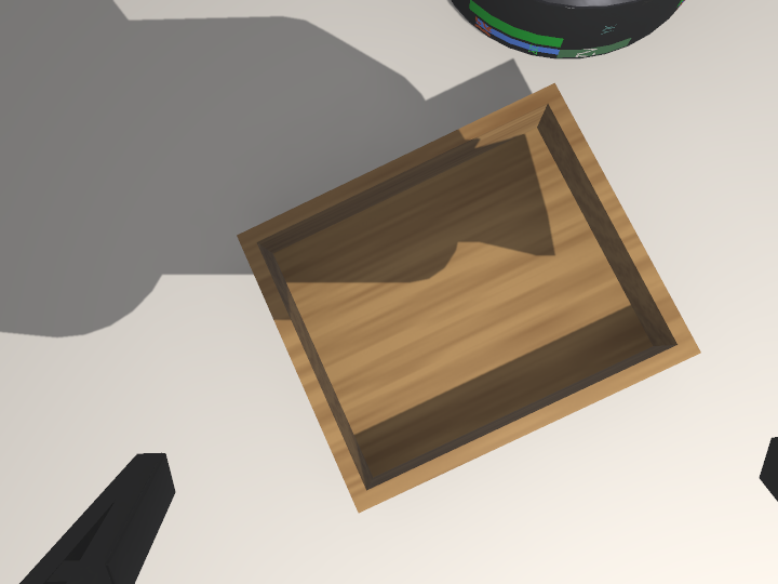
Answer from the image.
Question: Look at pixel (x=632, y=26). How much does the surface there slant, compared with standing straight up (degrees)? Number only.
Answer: 0

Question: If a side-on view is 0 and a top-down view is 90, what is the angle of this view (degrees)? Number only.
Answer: 82

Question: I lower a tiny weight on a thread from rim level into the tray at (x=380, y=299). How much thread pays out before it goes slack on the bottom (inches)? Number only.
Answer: 0.7

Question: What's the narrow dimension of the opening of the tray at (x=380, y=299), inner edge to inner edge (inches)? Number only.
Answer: 2.9

